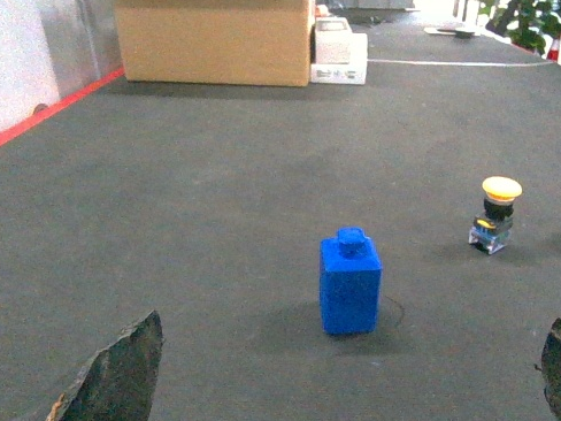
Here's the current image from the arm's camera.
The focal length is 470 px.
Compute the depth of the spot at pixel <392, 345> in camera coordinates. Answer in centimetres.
38.7 centimetres, roughly.

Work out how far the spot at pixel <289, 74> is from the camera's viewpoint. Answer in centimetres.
I'd estimate 114.3 centimetres.

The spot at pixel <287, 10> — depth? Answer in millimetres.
Estimated at 1076 millimetres.

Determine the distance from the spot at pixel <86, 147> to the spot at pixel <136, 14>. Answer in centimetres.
Best guess: 45.3 centimetres.

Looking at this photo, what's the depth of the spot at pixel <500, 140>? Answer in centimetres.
It's 83.7 centimetres away.

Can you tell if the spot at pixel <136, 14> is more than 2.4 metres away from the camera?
No.

